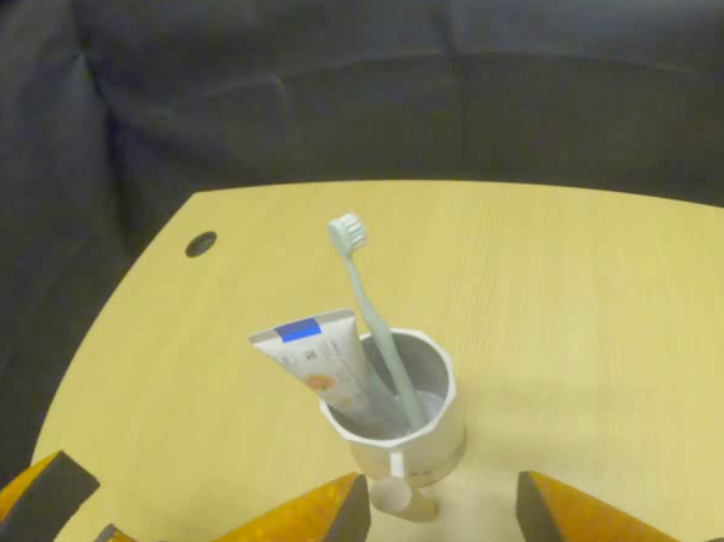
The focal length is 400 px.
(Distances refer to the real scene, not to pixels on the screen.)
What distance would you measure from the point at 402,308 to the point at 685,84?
481mm

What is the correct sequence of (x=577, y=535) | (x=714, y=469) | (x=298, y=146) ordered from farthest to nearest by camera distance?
(x=298, y=146) → (x=714, y=469) → (x=577, y=535)

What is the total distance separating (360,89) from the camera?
1.829 ft

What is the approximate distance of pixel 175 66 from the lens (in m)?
0.636

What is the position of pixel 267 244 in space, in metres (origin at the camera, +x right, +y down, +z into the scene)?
(-0.123, -0.040, 0.496)

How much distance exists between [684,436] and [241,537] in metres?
0.308

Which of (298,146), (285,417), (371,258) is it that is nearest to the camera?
(285,417)

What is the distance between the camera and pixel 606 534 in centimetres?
7.2

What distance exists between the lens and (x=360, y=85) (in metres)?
0.553

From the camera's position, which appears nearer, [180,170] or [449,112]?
[449,112]

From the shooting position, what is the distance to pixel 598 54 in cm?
35.5

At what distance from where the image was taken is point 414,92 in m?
0.524

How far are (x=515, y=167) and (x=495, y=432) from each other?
44.3cm

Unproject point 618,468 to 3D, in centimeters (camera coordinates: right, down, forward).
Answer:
(18.0, 16.1, 20.3)

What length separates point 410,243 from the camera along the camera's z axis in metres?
0.427

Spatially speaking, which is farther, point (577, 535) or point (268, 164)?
point (268, 164)

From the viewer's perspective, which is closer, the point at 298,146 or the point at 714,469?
the point at 714,469

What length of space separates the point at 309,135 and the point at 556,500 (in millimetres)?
690

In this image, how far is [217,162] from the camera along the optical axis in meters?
0.797

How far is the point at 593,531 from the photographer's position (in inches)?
2.99

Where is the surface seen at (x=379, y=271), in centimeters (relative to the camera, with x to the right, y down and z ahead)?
(1.7, 0.1, 40.8)

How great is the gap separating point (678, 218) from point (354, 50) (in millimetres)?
521

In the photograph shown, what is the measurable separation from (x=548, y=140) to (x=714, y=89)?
0.867 feet
